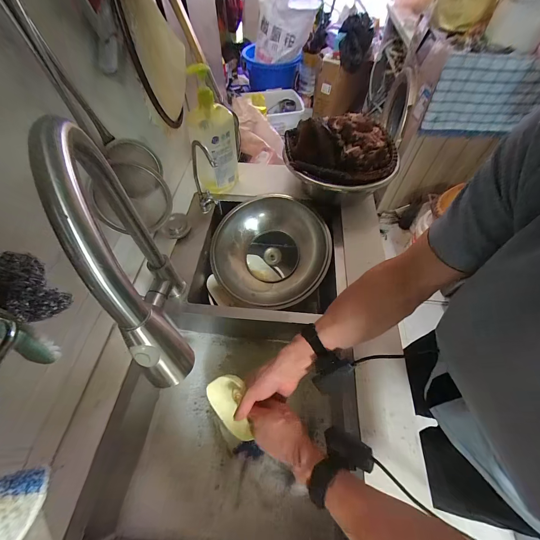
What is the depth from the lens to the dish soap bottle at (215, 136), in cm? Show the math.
Opposite edges: (204, 63), (218, 194)
Actual span across the line of sight ≈ 33.5 cm
Span in the image = √((218 − 204)² + (194 − 63)²) = 132 px
Focal length ≈ 260 px
Distance from the camera = focal length × actual span / span in the image = 260 × 33.5 / 132 = 66.0 cm
